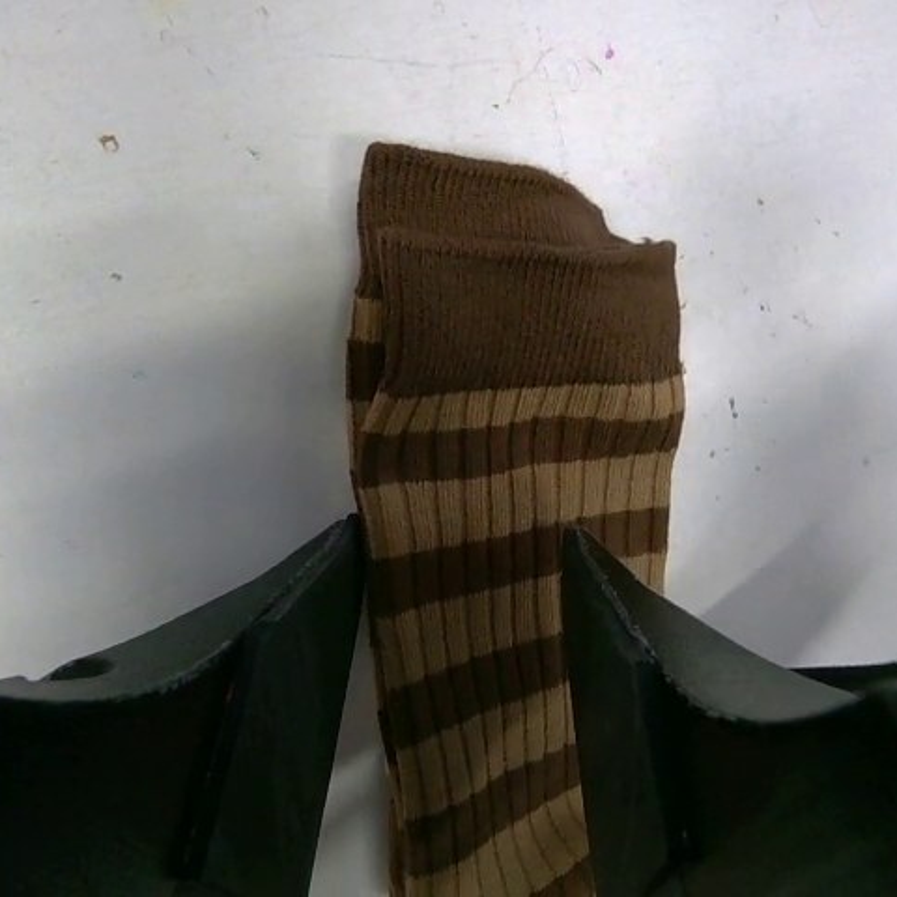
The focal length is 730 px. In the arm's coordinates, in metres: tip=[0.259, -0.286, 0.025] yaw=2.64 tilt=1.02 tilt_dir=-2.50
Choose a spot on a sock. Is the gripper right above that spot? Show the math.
Sock: pixel (522, 419)
Going straight down, the gripper lands at: (456, 539)
Gap right in the image ≈ 0.014 m
Gap up in the image ≈ 0.025 m
Image right, in the arm's axes = (cos(yaw), sin(yaw)) = (cos(2.64), sin(2.64)) = (-0.877, 0.481)
Image up, in the arm's axes = (-sin(yaw), cos(yaw)) = (-0.481, -0.877)
Move = gap right * image right + gap up * image up = 0.014 * (-0.877, 0.481) + 0.025 * (-0.481, -0.877) = (-0.024, -0.015) m
Target = tip + move = (0.259, -0.286) + (-0.024, -0.015) = (0.235, -0.301) m
Length of the move = sqrt((-0.024)^2 + (-0.015)^2) = 0.028 m
Lined up (within 0.02 m)? 0.028 >= 0.02, so no
